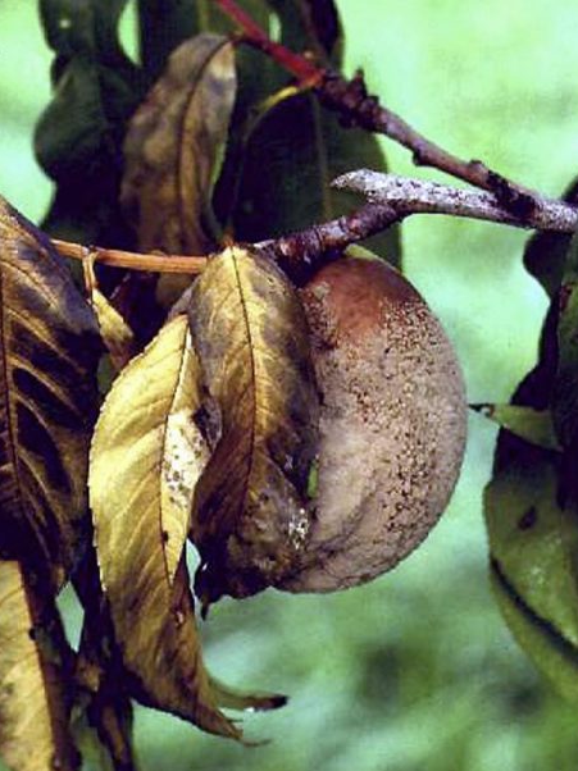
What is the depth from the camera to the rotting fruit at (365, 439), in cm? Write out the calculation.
Opposite edges: (361, 248), (340, 591)
Real span across the view ~ 6.5 cm
Span in pixels = sqrt((361 - 340)**2 + (591 - 248)**2) = 344 px
Focal length ~ 3880 px
Depth = focal length * real span / span in pixels = 3880 * 6.5 / 344 = 73.3 cm
